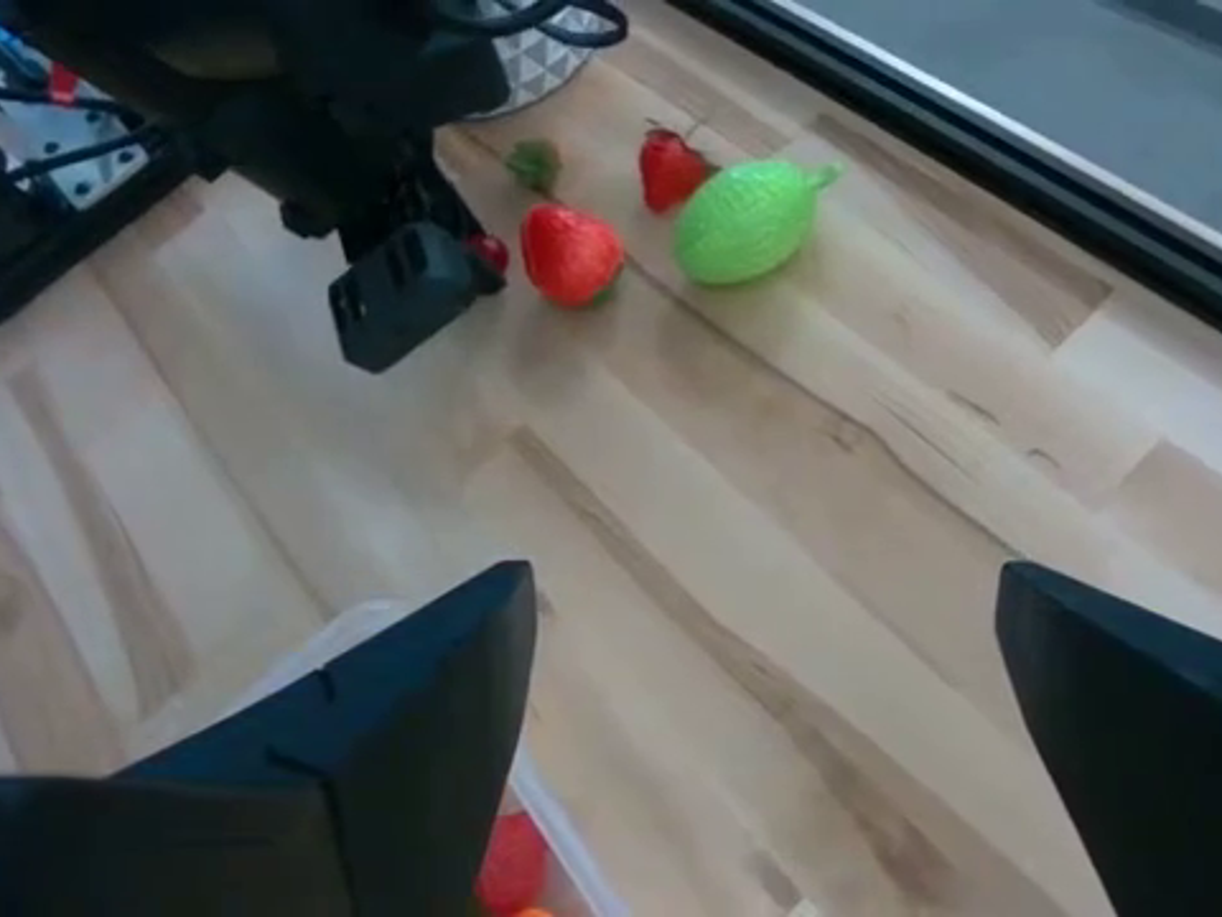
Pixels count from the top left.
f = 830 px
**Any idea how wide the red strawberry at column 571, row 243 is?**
Approximately 4.5 centimeters.

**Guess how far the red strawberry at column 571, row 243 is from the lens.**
37.2 centimeters, roughly.

